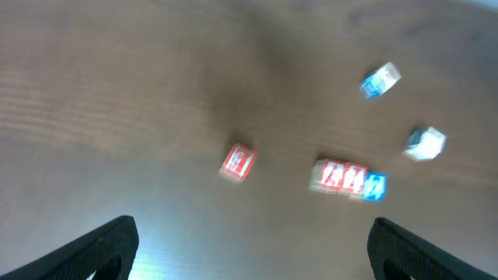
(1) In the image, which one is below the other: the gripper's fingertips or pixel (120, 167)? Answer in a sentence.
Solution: In the image, the gripper's fingertips are below pixel (120, 167).
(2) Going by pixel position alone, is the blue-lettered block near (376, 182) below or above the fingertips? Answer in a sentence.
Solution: In the picture, the blue-lettered block near (376, 182) is above the fingertips.
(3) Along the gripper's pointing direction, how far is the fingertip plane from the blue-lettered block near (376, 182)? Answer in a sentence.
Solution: Depth-wise, along the approach, the blue-lettered block near (376, 182) lies in front of the fingers by 20.4 cm.
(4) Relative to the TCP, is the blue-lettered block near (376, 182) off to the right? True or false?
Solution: True
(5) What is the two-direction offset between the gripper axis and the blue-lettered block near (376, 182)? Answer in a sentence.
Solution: In the end effector's frame, pointing the fingers straight at the blue-lettered block near (376, 182) calls for a shift of 16.5 cm to the right and 12.4 cm down.
